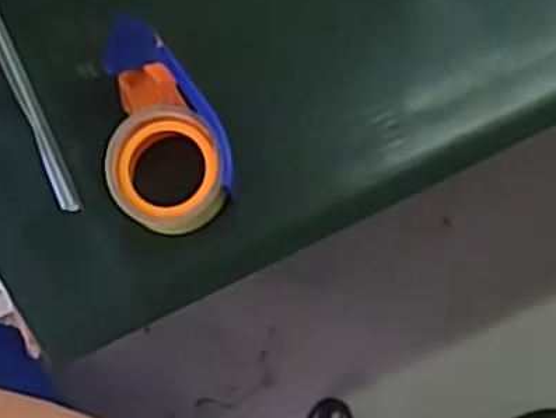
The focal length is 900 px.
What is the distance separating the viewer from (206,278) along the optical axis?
2.279ft

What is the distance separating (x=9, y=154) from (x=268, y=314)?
765 millimetres

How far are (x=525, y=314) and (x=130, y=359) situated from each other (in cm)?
58.9

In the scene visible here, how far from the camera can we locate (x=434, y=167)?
2.292 feet

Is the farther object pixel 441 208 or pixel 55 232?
pixel 441 208

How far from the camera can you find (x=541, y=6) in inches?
28.13

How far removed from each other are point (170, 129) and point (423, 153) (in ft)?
0.634

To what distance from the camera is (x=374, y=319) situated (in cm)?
145.7

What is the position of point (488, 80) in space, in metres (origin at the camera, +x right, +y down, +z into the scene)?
(0.156, -0.096, 0.693)

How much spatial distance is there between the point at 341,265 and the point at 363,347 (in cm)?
13.5

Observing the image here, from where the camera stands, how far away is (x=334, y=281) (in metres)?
1.456

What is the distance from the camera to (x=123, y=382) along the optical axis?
136.4cm

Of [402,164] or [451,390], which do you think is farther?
[451,390]

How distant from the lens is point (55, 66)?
0.721m

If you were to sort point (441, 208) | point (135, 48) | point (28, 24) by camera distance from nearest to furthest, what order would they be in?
point (135, 48) → point (28, 24) → point (441, 208)

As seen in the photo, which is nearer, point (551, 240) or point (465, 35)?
point (465, 35)

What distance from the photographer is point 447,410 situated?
1.290 metres

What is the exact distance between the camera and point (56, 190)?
65.9cm

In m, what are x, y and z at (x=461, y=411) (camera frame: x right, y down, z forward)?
(0.254, 0.283, 1.290)

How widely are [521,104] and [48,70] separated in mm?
368

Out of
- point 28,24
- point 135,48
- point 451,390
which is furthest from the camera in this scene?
point 451,390

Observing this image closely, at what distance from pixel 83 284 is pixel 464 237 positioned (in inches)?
33.63

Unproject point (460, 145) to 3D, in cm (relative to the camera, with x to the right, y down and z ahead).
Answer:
(13.6, -4.8, 69.3)
